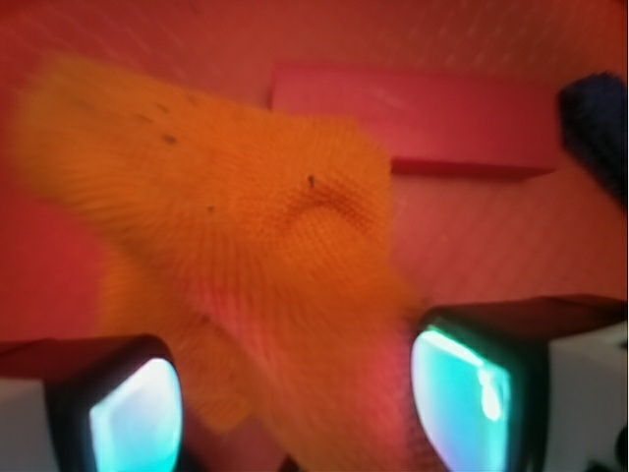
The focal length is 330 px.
> Give the depth of the surface at (525, 260) relative to the camera.
0.108 m
> Give the depth of the surface at (519, 240) relative to the camera.
0.109 m
> Give the depth of the surface at (410, 185) relative to the camera.
0.107 m
> Give the depth of the surface at (450, 181) relative to the camera.
0.108 m
> Give the depth of the surface at (515, 281) relative to the camera.
0.108 m
> Give the depth of the surface at (197, 41) relative to the camera.
0.106 m
> In the actual world, the surface at (525, 260) is how far from the surface at (410, 185)?
0.049 m
> So is the surface at (554, 272) further from the camera than 0.2 m, would you say?
No
